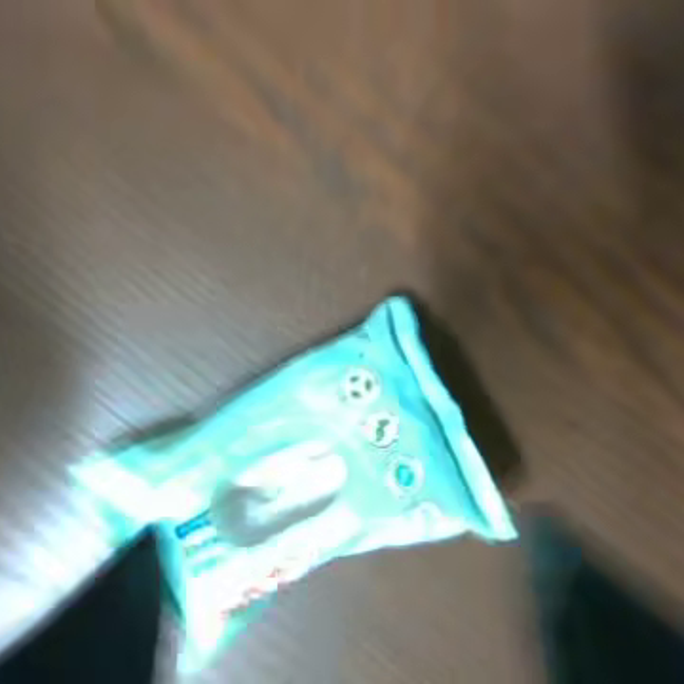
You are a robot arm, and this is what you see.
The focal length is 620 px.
side offset from the gripper to the packet: 0.2 centimeters left
fingers to the packet forward along the tool axis: 9.7 centimeters
